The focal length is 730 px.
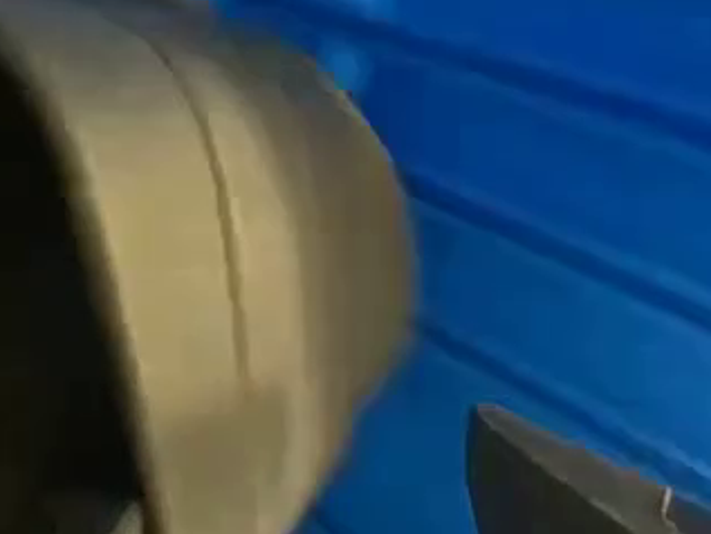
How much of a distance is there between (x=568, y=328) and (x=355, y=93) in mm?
79

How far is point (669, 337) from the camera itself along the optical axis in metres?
0.16

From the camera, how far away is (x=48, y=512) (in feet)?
0.22

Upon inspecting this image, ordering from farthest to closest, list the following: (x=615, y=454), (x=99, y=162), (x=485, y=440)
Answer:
(x=615, y=454), (x=485, y=440), (x=99, y=162)

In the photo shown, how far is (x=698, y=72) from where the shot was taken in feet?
0.49

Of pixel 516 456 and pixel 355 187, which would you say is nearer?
pixel 516 456

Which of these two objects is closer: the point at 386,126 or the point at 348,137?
the point at 348,137

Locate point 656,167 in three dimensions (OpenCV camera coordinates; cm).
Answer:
(6.0, -2.0, 15.5)

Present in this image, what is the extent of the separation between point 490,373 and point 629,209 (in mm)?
49

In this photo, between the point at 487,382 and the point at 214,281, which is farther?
the point at 487,382

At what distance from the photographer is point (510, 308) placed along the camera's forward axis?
0.571 feet

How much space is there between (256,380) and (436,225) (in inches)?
3.73

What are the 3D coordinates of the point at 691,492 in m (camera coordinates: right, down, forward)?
(0.069, 0.047, 0.156)

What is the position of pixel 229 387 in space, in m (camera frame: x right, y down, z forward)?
(-0.016, 0.015, 0.091)

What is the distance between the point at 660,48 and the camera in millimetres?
153

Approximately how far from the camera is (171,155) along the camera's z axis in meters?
0.09

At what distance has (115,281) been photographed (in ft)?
0.25

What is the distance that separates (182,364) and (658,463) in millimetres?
117

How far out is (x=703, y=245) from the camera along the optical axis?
15.1 cm

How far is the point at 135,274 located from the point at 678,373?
120mm

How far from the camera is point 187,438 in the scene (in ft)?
0.27

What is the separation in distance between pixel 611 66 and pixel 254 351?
10.4 centimetres

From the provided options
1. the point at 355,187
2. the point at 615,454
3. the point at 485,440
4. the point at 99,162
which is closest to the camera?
the point at 99,162
